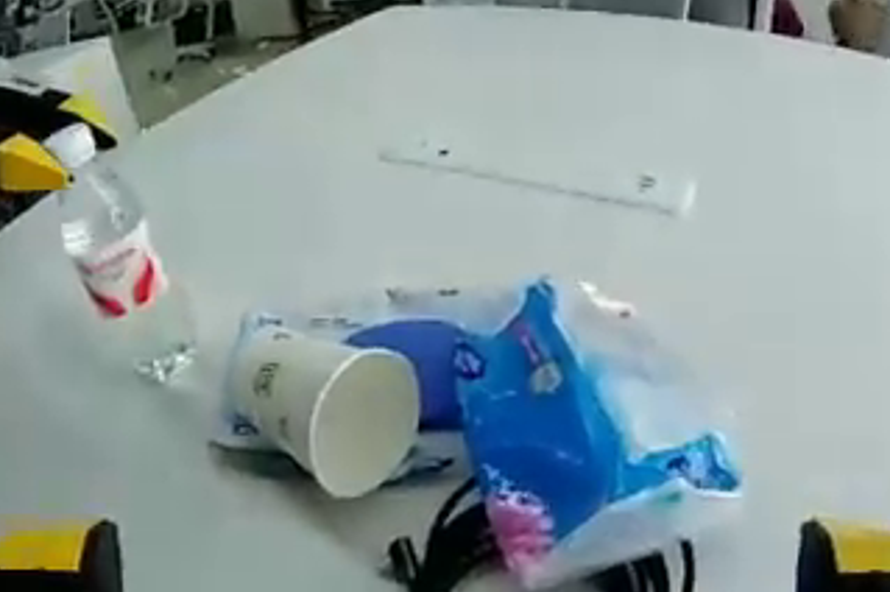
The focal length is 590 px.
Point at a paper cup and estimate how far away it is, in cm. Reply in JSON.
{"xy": [336, 403], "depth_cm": 24.8}
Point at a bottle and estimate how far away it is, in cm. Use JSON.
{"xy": [146, 314], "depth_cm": 34.1}
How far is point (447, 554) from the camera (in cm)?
23.8
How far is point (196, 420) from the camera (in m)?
0.342
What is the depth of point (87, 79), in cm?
191.7
